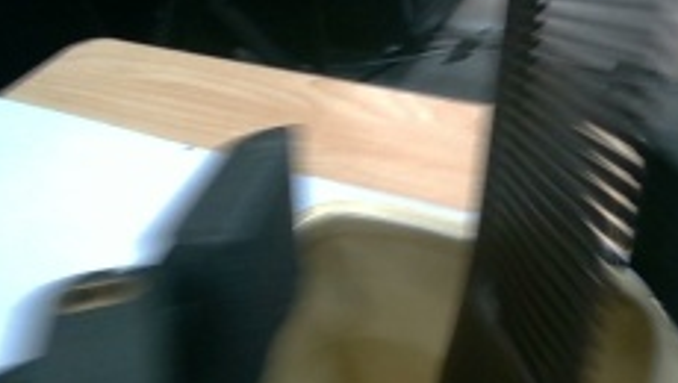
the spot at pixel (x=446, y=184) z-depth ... 32.6 cm
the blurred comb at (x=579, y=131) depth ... 7.5 cm
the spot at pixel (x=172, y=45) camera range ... 145.7 cm
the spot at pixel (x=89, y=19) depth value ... 131.6 cm
